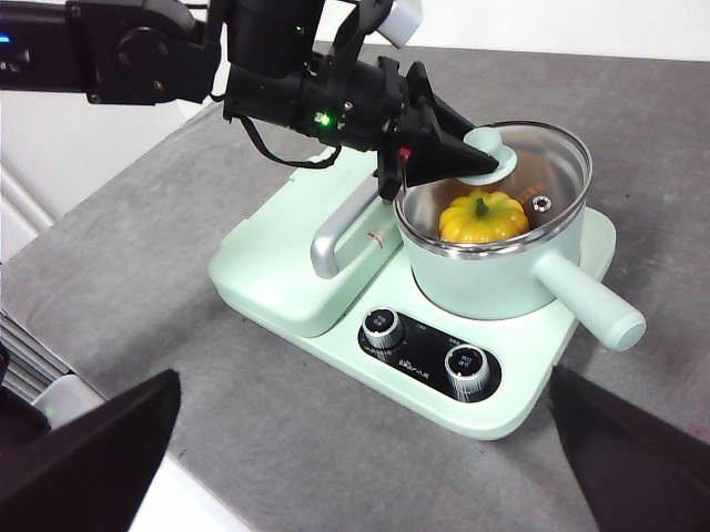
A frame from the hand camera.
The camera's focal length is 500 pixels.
What's the spacing between the jaw tips and the pumpkin at [483, 215]?
A) 74.1 cm
B) 7.5 cm
C) 34.5 cm
D) 16.1 cm
C) 34.5 cm
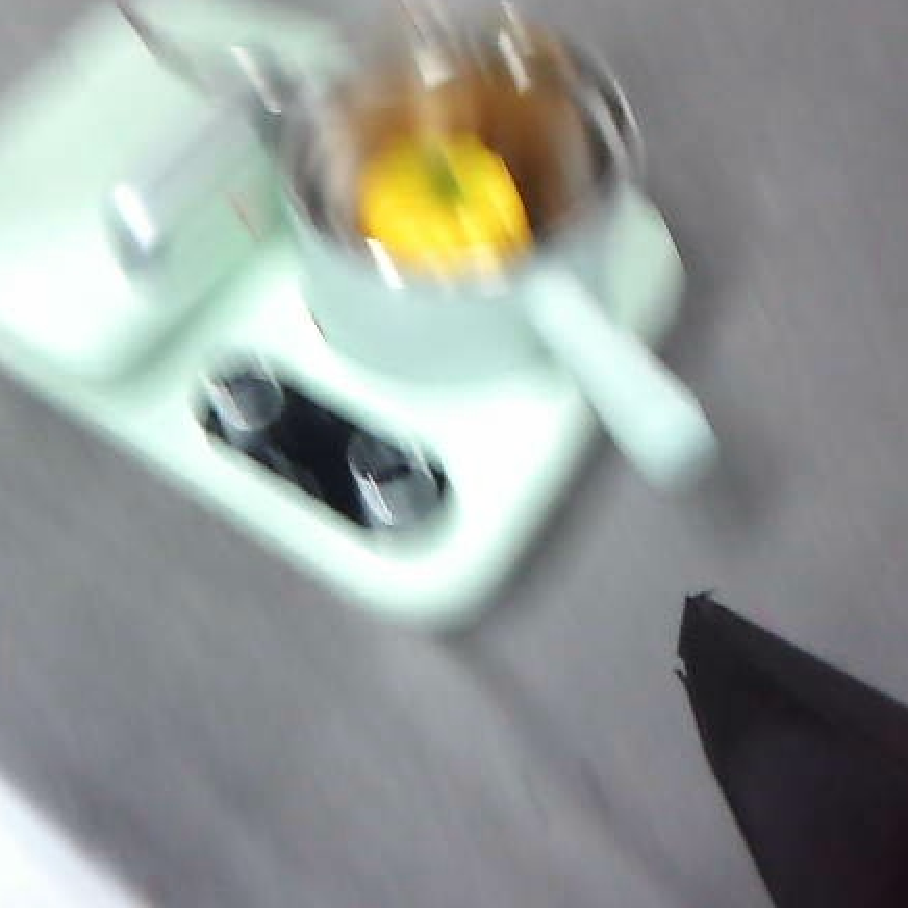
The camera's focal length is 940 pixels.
What's the spacing between the jaw tips and the small steamer at [482, 294]?
A) 49.1 cm
B) 15.3 cm
C) 88.0 cm
D) 27.4 cm
D) 27.4 cm
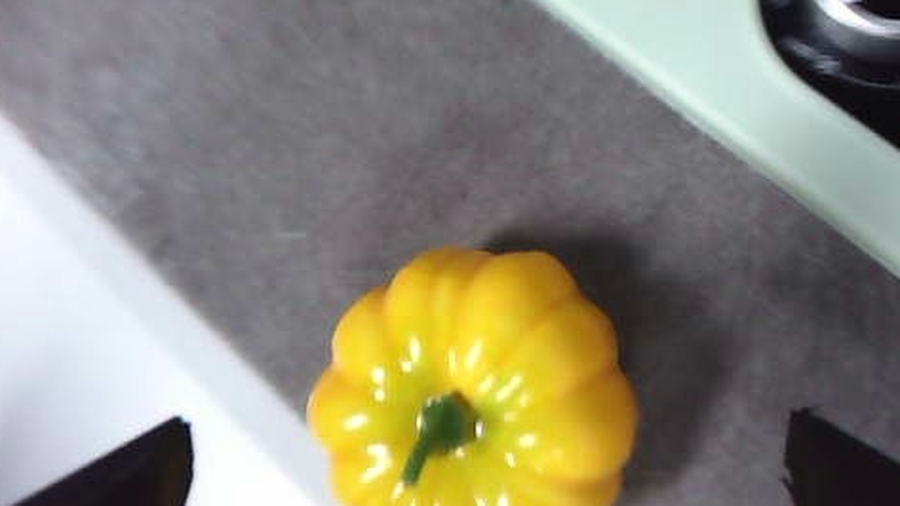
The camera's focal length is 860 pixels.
What's the spacing between the jaw tips and the pumpkin at [474, 419]?
A) 1.7 cm
B) 7.7 cm
C) 3.6 cm
D) 0.8 cm
B) 7.7 cm
